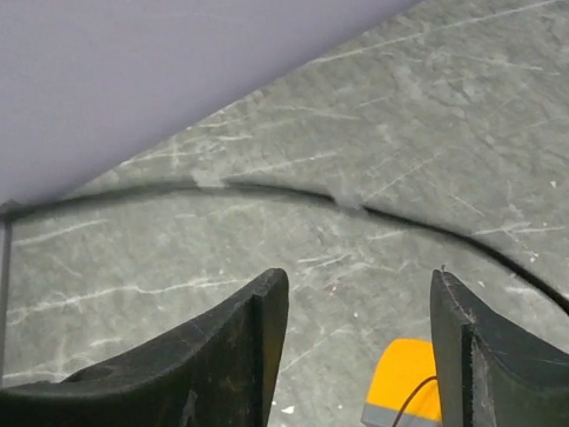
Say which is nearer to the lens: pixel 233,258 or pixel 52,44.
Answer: Pixel 233,258 is nearer.
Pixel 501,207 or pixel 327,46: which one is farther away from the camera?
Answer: Pixel 327,46 sits farther back.
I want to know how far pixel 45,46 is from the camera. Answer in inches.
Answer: It's roughly 18.4 in from the lens.
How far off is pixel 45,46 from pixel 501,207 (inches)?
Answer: About 15.5 in, straight-line.
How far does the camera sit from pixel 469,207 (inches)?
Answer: I'd say 13.4 in.
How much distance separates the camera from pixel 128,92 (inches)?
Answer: Approximately 20.1 in.
